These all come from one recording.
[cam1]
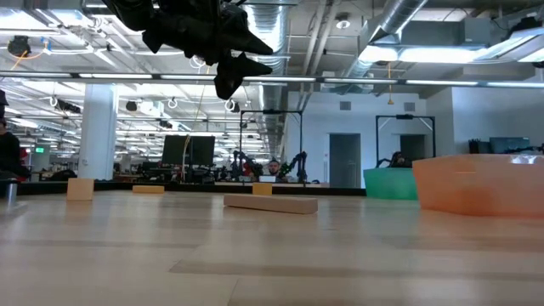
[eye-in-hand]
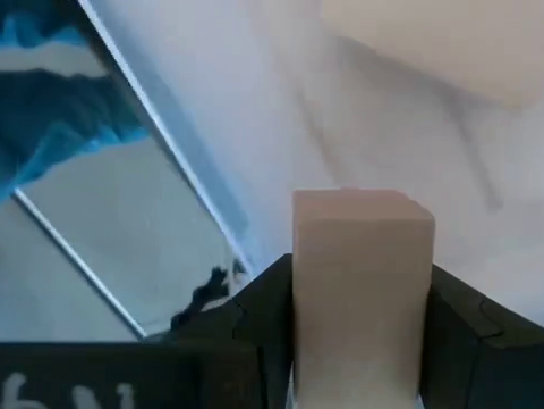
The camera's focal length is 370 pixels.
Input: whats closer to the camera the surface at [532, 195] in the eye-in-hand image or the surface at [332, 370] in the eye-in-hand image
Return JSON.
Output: {"estimate": "surface at [332, 370] in the eye-in-hand image"}
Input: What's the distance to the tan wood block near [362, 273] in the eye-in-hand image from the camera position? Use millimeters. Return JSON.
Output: {"estimate_mm": 76}
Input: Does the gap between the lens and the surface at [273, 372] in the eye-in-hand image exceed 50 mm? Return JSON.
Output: {"estimate": true}
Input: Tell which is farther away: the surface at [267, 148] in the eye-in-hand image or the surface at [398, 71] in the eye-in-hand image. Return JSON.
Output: {"estimate": "surface at [267, 148] in the eye-in-hand image"}
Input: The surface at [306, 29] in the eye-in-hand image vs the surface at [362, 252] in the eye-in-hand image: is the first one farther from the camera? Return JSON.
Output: {"estimate": true}
